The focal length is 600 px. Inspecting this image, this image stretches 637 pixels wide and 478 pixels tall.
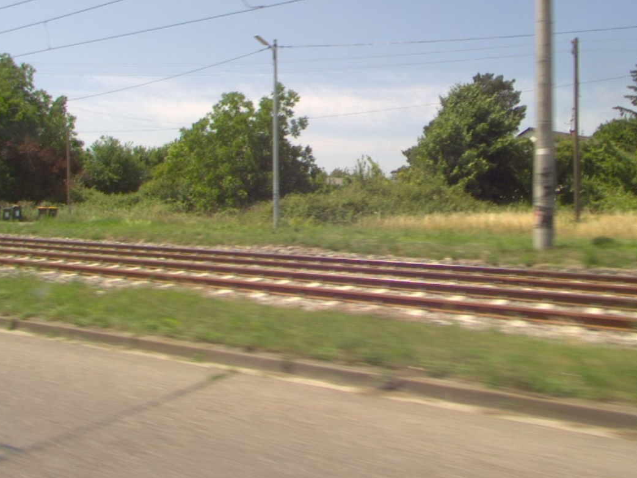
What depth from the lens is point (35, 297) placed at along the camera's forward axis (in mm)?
8496

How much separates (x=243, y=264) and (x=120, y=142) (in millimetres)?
46402

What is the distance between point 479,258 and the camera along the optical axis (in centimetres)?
1314

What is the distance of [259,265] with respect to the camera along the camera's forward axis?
13081 mm

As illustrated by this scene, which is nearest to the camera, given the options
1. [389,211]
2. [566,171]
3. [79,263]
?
[79,263]

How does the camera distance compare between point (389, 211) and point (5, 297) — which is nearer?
point (5, 297)

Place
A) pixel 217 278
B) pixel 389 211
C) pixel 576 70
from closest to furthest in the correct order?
pixel 217 278
pixel 576 70
pixel 389 211

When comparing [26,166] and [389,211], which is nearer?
[389,211]

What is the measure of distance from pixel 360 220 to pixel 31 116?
110ft

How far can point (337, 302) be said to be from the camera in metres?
8.00

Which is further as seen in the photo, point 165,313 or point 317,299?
point 317,299

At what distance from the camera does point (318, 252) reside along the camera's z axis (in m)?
15.1

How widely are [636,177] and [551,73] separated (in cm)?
5056

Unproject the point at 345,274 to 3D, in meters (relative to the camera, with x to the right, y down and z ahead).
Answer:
(0.53, 0.64, 11.24)

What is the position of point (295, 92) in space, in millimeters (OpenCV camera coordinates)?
(-1456, -9283, 39239)

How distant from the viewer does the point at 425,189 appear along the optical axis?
38317mm

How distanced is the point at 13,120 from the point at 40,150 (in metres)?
3.32

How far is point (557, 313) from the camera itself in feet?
22.9

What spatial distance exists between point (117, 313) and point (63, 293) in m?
1.83

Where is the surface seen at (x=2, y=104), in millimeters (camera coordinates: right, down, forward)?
(-24756, -10217, 47650)

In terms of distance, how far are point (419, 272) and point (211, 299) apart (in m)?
5.47

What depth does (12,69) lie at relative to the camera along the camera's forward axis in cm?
5289

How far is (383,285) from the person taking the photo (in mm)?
9854
